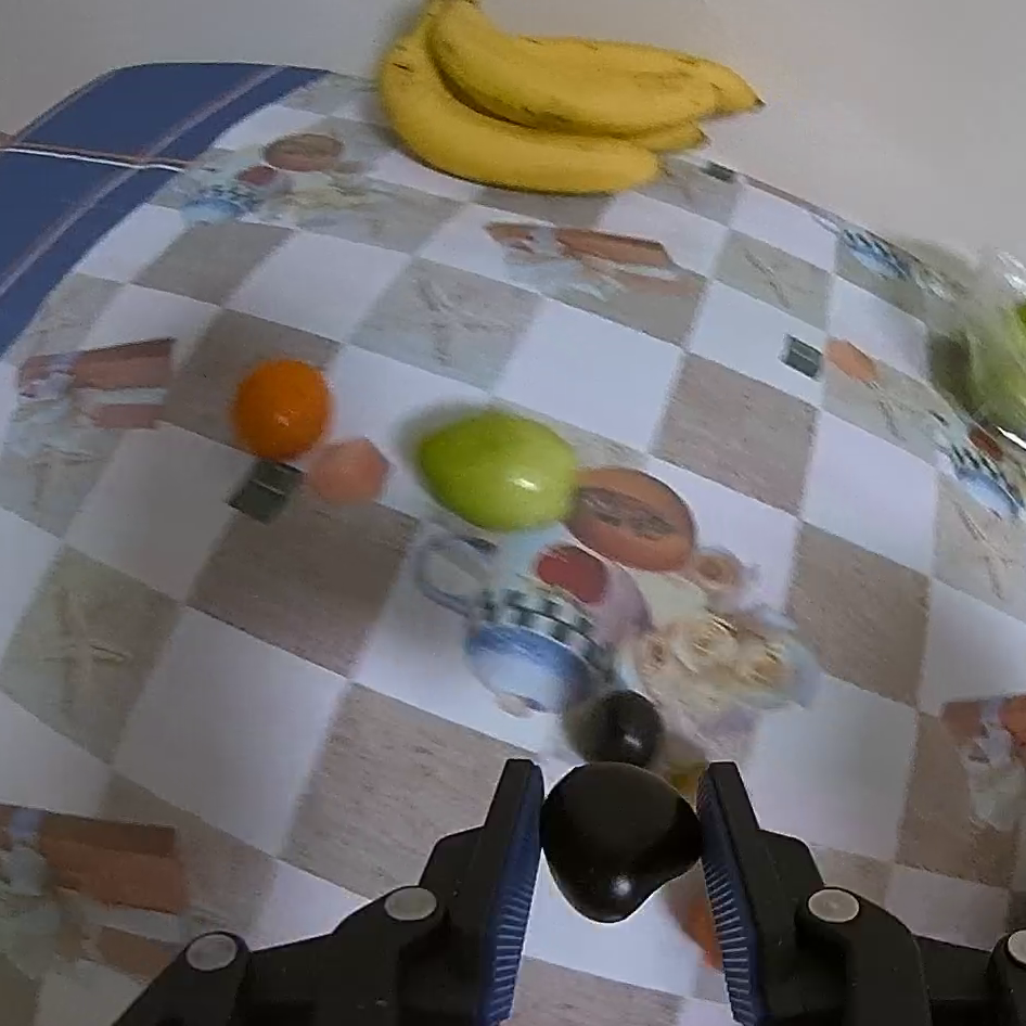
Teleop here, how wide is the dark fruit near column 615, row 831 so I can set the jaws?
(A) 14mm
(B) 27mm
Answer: B
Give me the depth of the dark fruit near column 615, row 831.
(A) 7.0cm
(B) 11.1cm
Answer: B
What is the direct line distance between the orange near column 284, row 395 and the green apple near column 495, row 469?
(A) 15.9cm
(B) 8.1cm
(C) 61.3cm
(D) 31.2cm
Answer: B
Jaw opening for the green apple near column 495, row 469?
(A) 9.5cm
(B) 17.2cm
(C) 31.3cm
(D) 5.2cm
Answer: D
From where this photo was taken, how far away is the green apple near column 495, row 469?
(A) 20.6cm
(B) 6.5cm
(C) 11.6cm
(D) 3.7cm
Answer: A
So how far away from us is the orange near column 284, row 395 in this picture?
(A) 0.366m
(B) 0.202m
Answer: B
